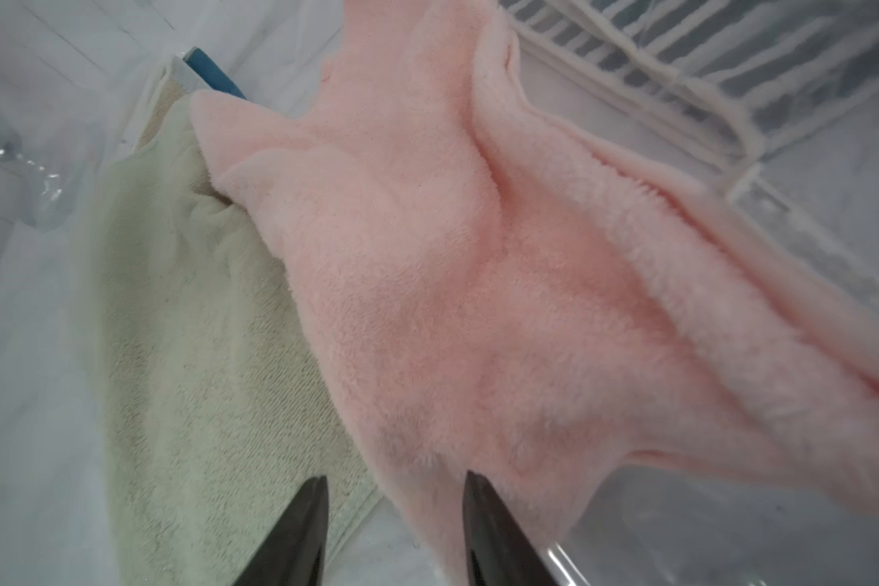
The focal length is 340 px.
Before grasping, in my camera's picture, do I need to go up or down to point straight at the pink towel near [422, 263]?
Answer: up
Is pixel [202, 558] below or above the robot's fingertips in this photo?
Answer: below
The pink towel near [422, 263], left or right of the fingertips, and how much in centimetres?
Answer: 0.9 right
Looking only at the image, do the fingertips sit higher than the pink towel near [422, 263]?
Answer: no
